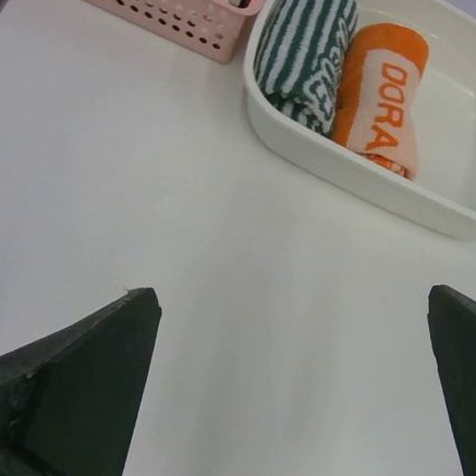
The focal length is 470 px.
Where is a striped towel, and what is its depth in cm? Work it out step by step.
Position in the image: (308, 32)
Endpoints: (263, 40), (343, 58)
Span in pixels = √((343 − 263)² + (58 − 40)²) = 82 px
Real span ≈ 8.5 cm
Depth = focal length × real span ÷ span in pixels = 470 × 8.5 ÷ 82 = 48.7 cm
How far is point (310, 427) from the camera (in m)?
0.404
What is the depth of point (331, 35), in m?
0.474
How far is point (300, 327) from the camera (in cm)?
43.4
